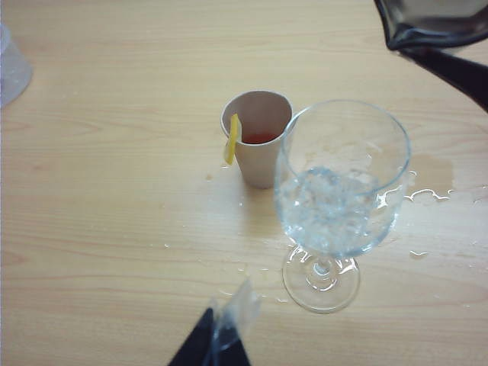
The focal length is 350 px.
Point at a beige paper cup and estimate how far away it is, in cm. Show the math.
Location: (263, 110)
Edges: (241, 172), (263, 91)
Size in the image = √((263 − 241)² + (172 − 91)²) = 84 px
Real size ≈ 9.0 cm
Distance = focal length × real size ÷ size in the image = 350 × 9.0 ÷ 84 = 37.5 cm
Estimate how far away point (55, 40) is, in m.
0.63
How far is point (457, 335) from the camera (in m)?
0.30
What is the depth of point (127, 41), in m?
0.60
